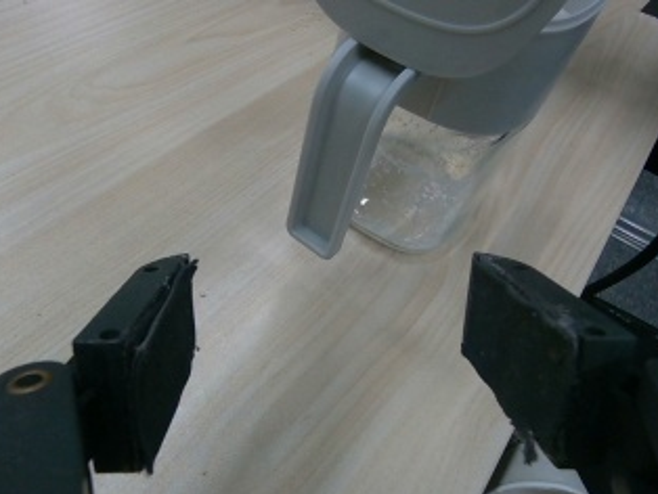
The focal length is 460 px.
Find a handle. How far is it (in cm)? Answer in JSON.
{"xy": [365, 80], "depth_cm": 12.7}
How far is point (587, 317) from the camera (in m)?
0.07
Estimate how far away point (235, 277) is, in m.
0.18
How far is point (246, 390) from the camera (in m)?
0.16
